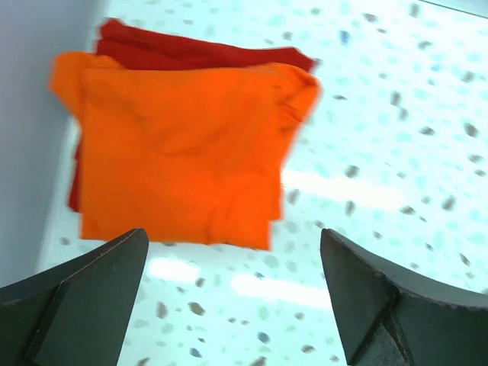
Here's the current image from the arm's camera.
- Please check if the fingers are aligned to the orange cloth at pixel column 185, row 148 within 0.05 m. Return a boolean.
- false
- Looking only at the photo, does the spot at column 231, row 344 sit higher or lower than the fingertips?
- lower
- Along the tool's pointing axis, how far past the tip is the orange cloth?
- 0.149 m
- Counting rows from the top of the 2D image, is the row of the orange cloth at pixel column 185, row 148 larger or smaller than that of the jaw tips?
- smaller
